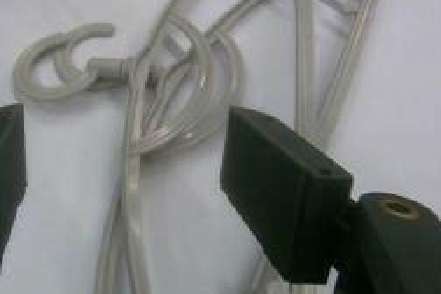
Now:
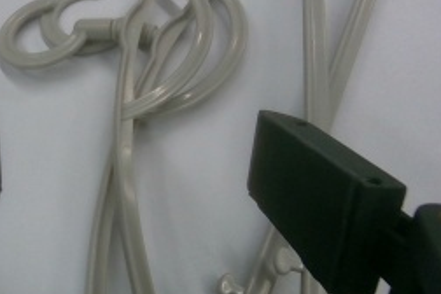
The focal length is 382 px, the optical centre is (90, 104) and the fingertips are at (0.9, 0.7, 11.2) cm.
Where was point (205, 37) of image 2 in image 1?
[208, 80]
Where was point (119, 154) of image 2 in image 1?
[126, 187]
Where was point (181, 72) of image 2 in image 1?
[185, 113]
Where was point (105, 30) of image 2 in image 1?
[116, 69]
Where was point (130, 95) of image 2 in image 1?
[138, 132]
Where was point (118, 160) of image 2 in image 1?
[125, 192]
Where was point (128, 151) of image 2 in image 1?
[135, 185]
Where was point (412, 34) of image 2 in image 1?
[392, 86]
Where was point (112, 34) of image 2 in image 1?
[122, 73]
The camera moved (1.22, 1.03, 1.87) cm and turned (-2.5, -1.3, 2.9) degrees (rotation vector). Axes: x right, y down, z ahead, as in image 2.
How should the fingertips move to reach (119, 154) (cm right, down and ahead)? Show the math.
Same point in image 1: (126, 187)
Lens distortion: small
Corrected for the turn = (126, 187) rotated by (2.5, 1.3, -2.9) degrees = (138, 168)
Shift in x = 138 - 119 = 19 px
Pixels from centre = 138 - 90 = 48 px
Depth = (focal length × move right - pixels from centre × move ahead) / shift = (382 × 1.22 - 48 × 1.87) / 19 = (466.04 - 89.76) / 19 = 376.28 / 19 = 19.8 cm
Right of the camera = (x - centre x) × depth / focal length = (119 - 90) × 19.8 / 382 = 1.5 cm
Down from the camera = (y - centre y) × depth / focal length = (154 - 104) × 19.8 / 382 = 2.6 cm
Offset = (right, down, depth) - fingertips = (1.5, 2.6, 19.8) - (0.9, 0.7, 11.2) = (0.6, 1.9, 8.6) cm
Between the fingers? no
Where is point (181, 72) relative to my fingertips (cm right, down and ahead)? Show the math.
Same point in image 1: (185, 113)
Lens distortion: small
Corrected for the turn = (185, 113) rotated by (2.5, 1.3, -2.9) degrees = (194, 91)
Shift in y = 91 - 72 = 19 px
Pixels from centre = 91 - 104 = -13 px
Depth = (focal length × move down - pixels from centre × move ahead) / shift = (382 × 1.03 - (-13) × 1.87) / 19 = (393.46 - (-24.31)) / 19 = 417.77 / 19 = 22.0 cm
Right of the camera = (x - centre x) × depth / focal length = (181 - 90) × 22.0 / 382 = 5.2 cm
Down from the camera = (y - centre y) × depth / focal length = (72 - 104) × 22.0 / 382 = -1.8 cm
Offset = (right, down, depth) - fingertips = (5.2, -1.8, 22.0) - (0.9, 0.7, 11.2) = (4.3, -2.5, 10.8) cm
Between the fingers? no
